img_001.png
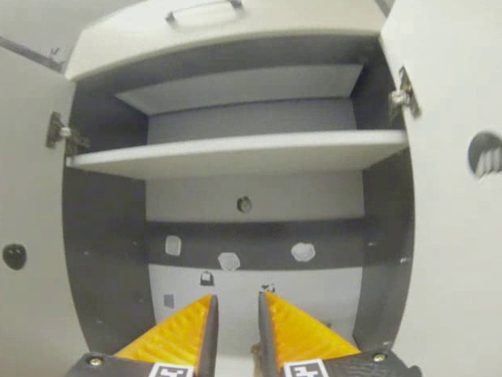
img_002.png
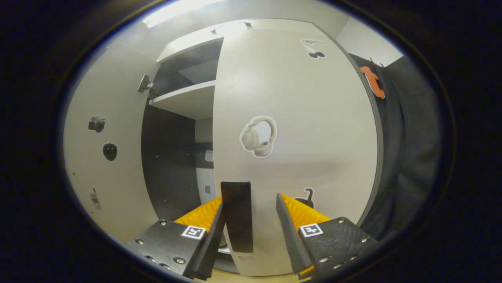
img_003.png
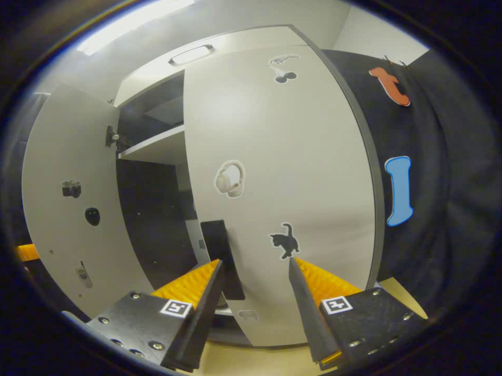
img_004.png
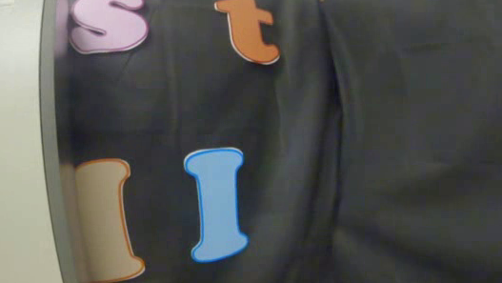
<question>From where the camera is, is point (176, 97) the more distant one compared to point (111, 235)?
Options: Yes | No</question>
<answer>Yes</answer>
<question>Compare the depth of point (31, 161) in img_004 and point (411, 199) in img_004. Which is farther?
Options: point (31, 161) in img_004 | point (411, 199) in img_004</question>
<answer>point (411, 199) in img_004</answer>
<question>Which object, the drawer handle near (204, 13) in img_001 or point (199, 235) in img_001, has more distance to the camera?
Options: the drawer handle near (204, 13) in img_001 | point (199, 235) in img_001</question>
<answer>point (199, 235) in img_001</answer>
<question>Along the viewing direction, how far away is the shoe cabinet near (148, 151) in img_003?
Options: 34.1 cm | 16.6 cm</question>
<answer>34.1 cm</answer>
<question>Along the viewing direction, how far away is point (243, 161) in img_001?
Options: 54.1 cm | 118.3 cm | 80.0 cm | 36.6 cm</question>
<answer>36.6 cm</answer>
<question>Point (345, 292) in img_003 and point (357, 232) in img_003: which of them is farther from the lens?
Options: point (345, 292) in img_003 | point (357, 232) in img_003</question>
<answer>point (357, 232) in img_003</answer>
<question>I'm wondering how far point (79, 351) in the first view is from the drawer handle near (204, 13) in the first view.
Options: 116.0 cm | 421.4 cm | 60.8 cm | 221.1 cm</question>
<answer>60.8 cm</answer>
